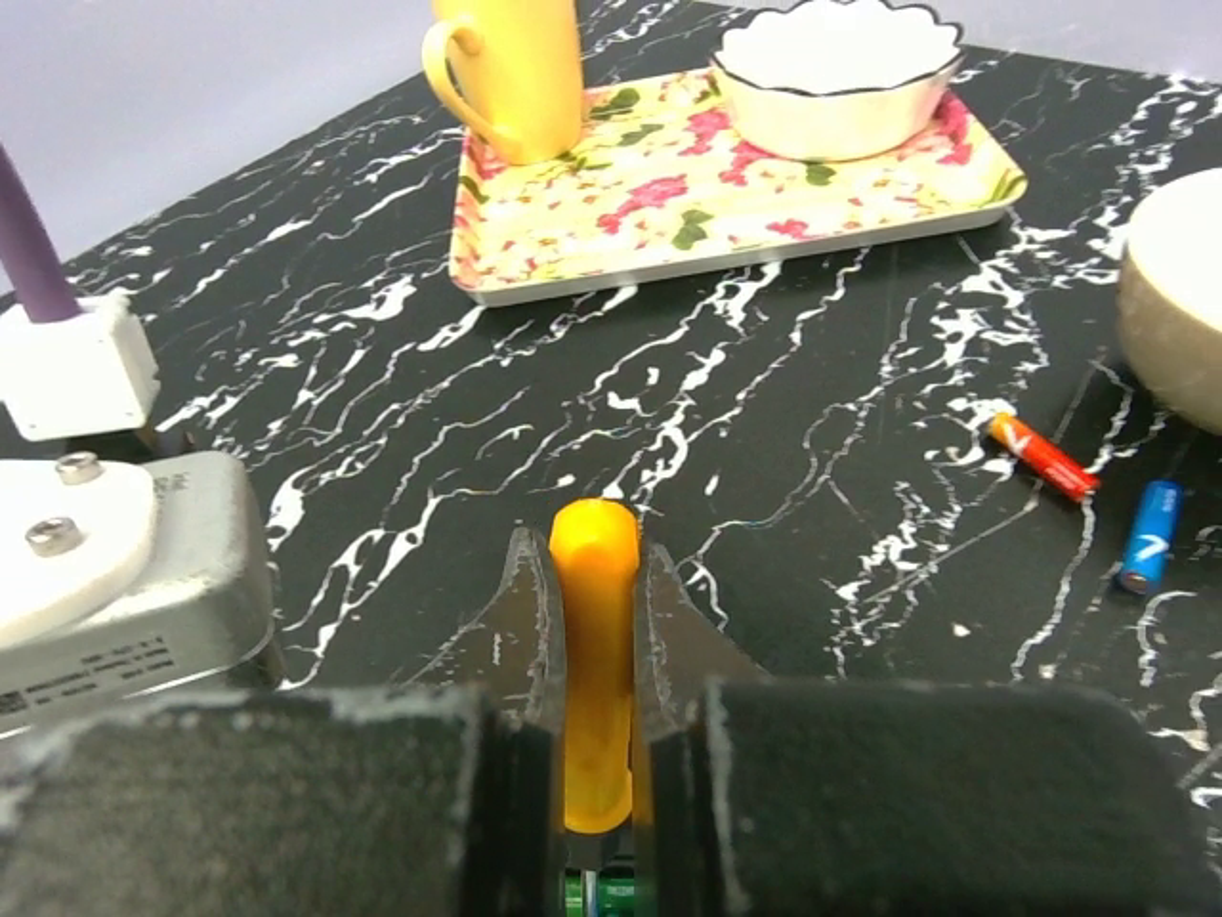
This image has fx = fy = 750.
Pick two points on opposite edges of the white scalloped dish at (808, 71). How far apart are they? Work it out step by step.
Actual size ~ 12.4 cm
Opposite edges: (718, 80), (949, 80)
Apparent size = 949 - 718 = 231 px
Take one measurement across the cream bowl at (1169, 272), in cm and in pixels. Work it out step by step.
Actual size ~ 8.5 cm
Opposite edges: (1170, 184), (1170, 407)
Apparent size = 407 - 184 = 223 px
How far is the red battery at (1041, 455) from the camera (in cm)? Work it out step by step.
Actual size ~ 4.2 cm
Opposite edges: (993, 419), (1088, 492)
Apparent size = sqrt((1088 - 993)**2 + (492 - 419)**2) = 120 px
Depth = focal length * actual size / apparent size = 750 * 4.2 / 120 = 26.2 cm
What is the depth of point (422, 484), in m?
0.317
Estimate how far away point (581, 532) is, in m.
0.121
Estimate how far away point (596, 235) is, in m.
0.412
